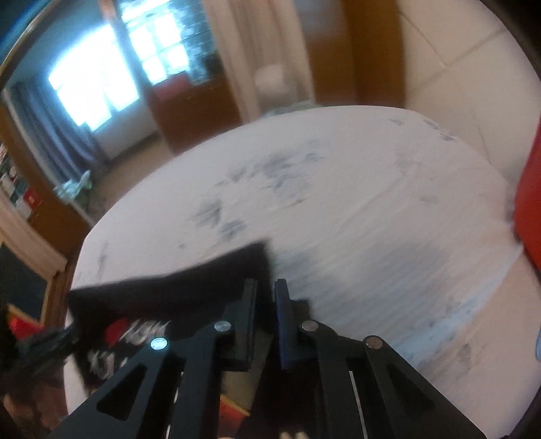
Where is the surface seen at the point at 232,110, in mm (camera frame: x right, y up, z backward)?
(-225, 787, -1193)

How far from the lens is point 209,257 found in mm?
240

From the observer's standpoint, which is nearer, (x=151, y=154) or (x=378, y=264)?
(x=378, y=264)

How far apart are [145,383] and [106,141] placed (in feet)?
12.551

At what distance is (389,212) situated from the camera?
0.706 ft

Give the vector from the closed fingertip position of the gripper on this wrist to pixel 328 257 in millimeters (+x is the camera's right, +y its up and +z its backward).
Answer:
(61, 9, -75)

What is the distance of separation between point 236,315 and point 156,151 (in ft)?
9.519

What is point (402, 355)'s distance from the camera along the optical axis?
12.6 centimetres

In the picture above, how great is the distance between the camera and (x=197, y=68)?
3.359 ft

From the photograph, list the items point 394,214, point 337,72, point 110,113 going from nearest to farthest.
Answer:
point 394,214 → point 337,72 → point 110,113

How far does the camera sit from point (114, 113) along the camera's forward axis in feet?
7.258

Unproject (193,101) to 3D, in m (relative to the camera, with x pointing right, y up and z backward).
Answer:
(-0.473, 0.834, -1.098)

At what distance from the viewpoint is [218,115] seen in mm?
1200

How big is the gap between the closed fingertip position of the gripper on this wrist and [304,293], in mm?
72

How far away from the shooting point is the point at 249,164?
33.7 cm

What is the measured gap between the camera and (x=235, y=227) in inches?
10.21

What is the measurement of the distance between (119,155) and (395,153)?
3774 mm

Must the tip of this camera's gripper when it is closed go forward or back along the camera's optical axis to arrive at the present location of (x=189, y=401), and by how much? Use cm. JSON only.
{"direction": "back", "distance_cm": 8.9}

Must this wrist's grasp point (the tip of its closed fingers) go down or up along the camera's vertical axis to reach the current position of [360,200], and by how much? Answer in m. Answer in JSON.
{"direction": "up", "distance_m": 0.073}

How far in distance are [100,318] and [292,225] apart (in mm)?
263

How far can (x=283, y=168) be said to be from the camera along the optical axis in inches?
12.20

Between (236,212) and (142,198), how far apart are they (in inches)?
9.47

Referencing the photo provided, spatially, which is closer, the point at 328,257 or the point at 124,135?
the point at 328,257

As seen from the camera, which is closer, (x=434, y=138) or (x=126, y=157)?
(x=434, y=138)

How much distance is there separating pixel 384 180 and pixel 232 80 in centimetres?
118.6

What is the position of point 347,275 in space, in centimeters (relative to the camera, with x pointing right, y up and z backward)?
(7.8, -4.4, -18.8)

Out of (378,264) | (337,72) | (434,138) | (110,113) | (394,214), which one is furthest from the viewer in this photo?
(110,113)
